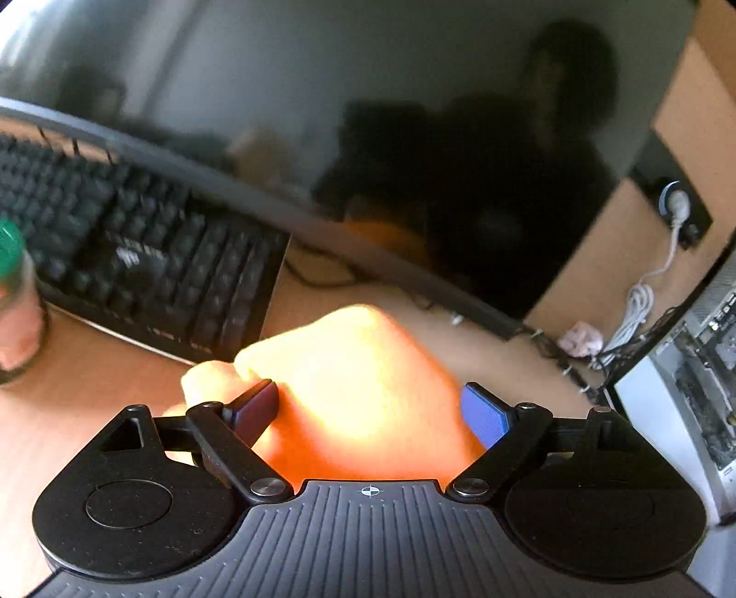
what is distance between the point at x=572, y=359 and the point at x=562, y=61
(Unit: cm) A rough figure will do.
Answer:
approximately 48 centimeters
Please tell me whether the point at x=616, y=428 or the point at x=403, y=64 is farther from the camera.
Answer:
the point at x=403, y=64
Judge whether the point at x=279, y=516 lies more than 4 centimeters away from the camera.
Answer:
yes
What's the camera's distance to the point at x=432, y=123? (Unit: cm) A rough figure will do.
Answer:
approximately 19 centimeters
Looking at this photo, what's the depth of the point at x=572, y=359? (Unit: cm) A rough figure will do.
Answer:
approximately 51 centimeters
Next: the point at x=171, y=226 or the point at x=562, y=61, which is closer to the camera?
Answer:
the point at x=562, y=61
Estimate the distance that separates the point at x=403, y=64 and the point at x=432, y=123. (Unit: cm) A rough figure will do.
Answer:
approximately 4 centimeters
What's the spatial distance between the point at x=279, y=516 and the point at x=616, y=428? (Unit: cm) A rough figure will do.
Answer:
approximately 9 centimeters
